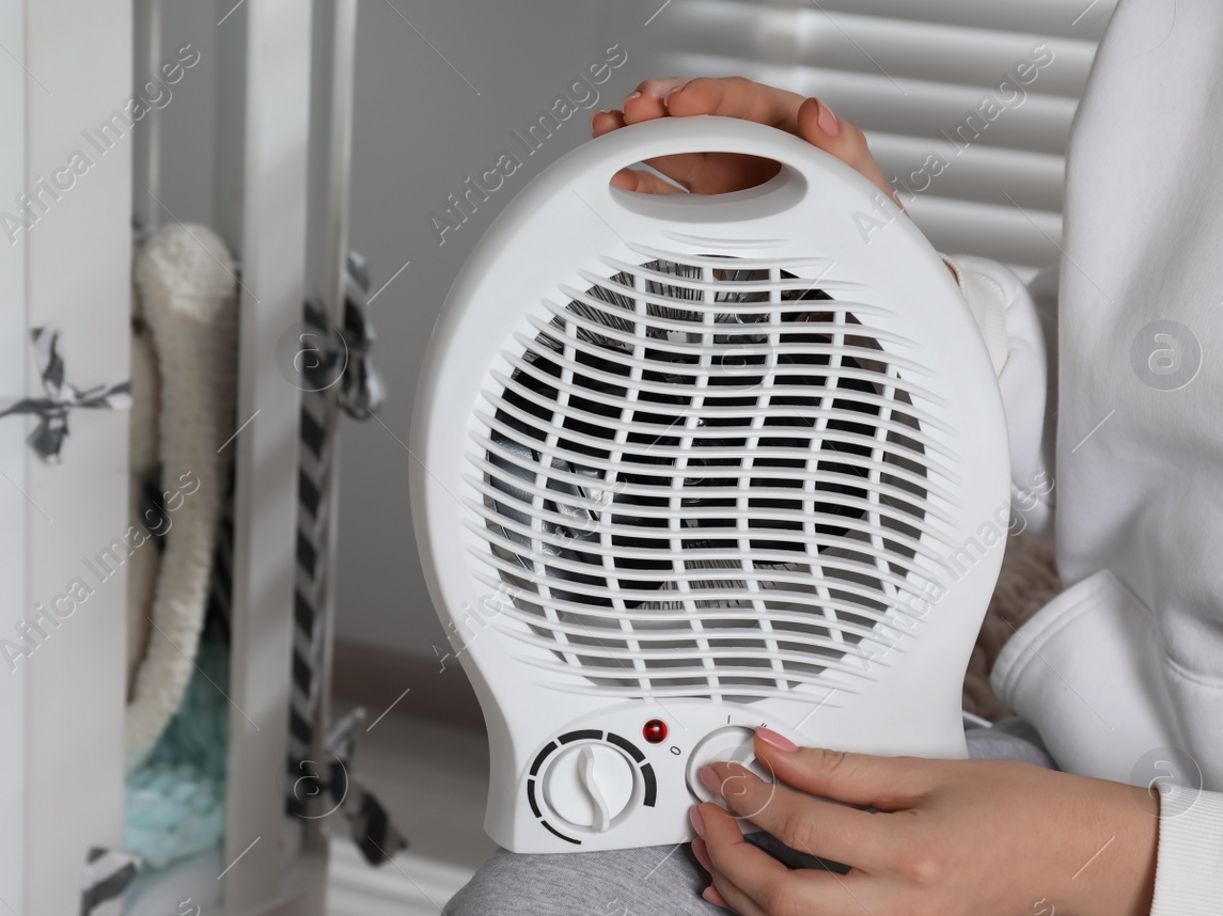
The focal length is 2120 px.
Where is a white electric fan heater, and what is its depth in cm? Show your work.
Position in the image: (704, 482)
Edge pixels: (642, 840), (765, 128)
Size in the image = sqrt((765 - 642)**2 + (840 - 128)**2) = 723 px
Real size ~ 26.2 cm
Depth = focal length * real size / size in the image = 2120 * 26.2 / 723 = 76.8 cm
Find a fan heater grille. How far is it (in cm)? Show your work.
Position in the image: (707, 484)
Edge pixels: (471, 487), (950, 480)
Size in the image = sqrt((950 - 471)**2 + (487 - 480)**2) = 479 px
Real size ~ 17.3 cm
Depth = focal length * real size / size in the image = 2120 * 17.3 / 479 = 76.6 cm
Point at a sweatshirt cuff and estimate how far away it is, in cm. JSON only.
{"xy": [1205, 871], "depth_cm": 76.9}
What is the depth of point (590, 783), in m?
0.79
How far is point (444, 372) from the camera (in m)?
0.75
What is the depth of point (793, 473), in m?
0.76
